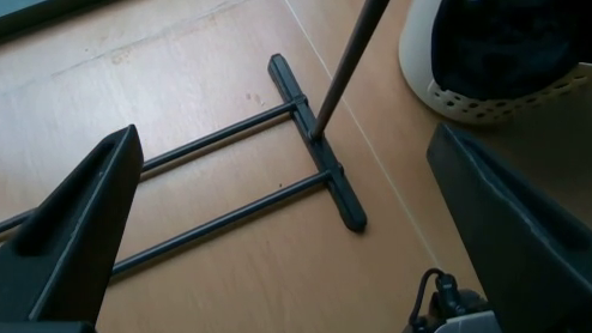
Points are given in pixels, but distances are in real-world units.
| spatial distance the spot at [106, 50] to the spot at [390, 164] | 70 centimeters |
| nearer to lens (the spot at [459, 320] / the spot at [185, 300]) | the spot at [459, 320] |
| the spot at [101, 123] camera depth | 82 centimeters |
| measured depth of the spot at [390, 164] | 87 centimeters |
| camera depth of the spot at [144, 259] | 74 centimeters |
